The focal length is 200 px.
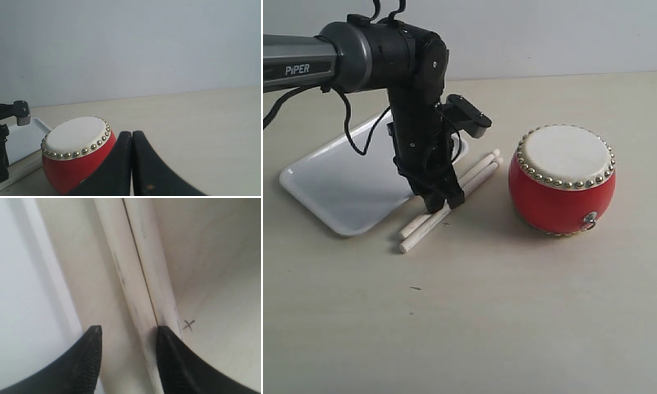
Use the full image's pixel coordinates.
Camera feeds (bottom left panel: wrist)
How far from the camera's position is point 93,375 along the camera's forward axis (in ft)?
0.318

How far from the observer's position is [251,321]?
13.1 centimetres

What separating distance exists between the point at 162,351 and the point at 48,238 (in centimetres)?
8.8

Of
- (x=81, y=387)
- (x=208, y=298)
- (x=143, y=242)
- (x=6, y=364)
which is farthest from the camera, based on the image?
(x=6, y=364)

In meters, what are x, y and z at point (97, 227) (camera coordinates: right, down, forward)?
(-0.018, -0.034, 0.115)

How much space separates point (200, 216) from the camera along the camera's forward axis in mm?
111

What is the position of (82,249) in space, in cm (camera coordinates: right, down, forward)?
(-2.8, -2.2, 11.9)

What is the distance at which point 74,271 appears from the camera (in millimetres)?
123

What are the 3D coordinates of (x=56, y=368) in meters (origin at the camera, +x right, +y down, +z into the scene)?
(-0.026, 0.029, 0.073)

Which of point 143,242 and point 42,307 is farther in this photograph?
point 42,307

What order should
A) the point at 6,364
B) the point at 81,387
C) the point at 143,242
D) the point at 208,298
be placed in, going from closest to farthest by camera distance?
1. the point at 81,387
2. the point at 143,242
3. the point at 208,298
4. the point at 6,364

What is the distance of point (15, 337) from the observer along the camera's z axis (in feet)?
0.458

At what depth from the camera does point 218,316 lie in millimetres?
130

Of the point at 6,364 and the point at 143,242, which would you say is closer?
the point at 143,242

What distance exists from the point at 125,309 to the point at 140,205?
63 mm

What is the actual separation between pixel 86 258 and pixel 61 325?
4.9 cm

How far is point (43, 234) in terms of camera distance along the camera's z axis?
11.4 cm

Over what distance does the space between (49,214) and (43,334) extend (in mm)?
78

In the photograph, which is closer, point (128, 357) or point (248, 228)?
point (248, 228)

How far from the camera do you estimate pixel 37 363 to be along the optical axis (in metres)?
0.146

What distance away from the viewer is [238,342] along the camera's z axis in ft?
0.445

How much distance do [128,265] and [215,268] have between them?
54 millimetres

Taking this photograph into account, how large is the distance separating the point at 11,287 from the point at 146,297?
0.280 ft
